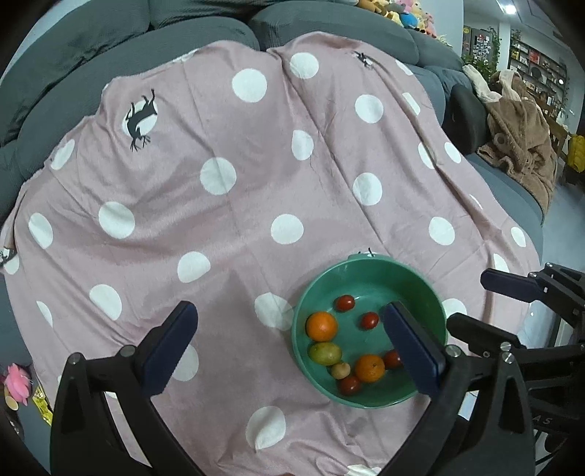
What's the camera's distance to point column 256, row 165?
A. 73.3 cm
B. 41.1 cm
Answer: B
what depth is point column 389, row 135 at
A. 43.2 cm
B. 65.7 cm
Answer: A
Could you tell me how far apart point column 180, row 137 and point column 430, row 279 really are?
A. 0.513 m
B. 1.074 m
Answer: A
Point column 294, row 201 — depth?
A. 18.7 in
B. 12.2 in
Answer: A
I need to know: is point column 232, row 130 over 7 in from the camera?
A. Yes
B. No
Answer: A
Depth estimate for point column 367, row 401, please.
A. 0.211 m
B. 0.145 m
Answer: A
